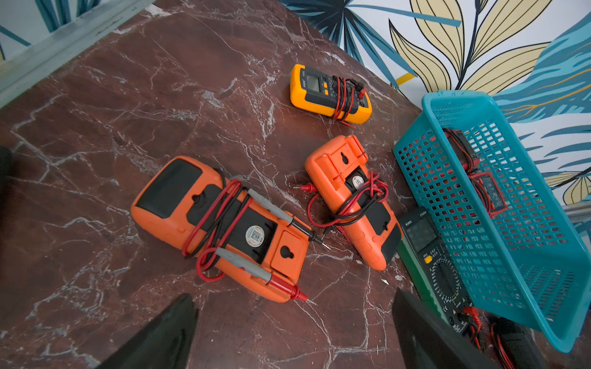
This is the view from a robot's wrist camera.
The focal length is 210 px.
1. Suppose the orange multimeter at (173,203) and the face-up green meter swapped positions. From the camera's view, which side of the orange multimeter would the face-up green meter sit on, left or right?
left
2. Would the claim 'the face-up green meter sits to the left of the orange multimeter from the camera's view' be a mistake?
yes
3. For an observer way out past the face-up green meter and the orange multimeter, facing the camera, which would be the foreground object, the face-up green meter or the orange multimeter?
the face-up green meter
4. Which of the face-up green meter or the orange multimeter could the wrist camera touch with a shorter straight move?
the orange multimeter
